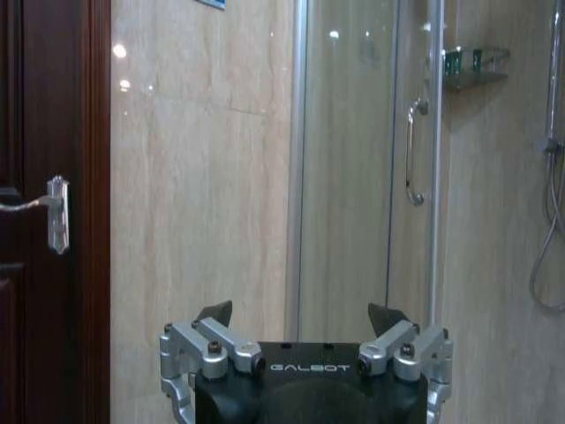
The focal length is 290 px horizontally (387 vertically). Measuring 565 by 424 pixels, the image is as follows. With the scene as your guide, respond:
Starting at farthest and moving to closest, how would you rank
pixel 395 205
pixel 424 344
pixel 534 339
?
1. pixel 534 339
2. pixel 395 205
3. pixel 424 344

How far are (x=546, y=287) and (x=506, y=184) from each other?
31.0cm

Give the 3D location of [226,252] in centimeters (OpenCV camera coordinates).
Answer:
(-17.1, 8.5, 83.7)

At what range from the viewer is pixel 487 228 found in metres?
1.175

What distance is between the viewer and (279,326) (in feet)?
3.040

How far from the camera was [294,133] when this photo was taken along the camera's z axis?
0.907 metres

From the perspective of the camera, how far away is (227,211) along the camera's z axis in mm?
833

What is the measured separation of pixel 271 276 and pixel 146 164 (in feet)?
1.417

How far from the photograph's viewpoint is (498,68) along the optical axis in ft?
3.744

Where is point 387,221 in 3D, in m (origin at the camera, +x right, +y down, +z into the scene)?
(0.219, 0.013, 0.612)

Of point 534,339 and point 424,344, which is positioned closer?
point 424,344

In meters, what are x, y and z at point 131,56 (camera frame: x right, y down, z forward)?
(-0.378, -0.291, 0.707)

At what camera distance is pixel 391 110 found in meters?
0.610

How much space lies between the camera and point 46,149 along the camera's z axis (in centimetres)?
71.4

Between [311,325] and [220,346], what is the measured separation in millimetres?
762

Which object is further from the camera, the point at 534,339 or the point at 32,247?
the point at 534,339

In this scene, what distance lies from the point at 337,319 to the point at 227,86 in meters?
0.573

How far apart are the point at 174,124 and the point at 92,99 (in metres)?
0.182

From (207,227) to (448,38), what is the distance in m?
1.253

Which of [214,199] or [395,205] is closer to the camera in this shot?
[395,205]

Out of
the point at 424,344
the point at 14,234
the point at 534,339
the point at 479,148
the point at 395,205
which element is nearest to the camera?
the point at 424,344

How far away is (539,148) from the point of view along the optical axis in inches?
37.92

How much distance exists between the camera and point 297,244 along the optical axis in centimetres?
90.8
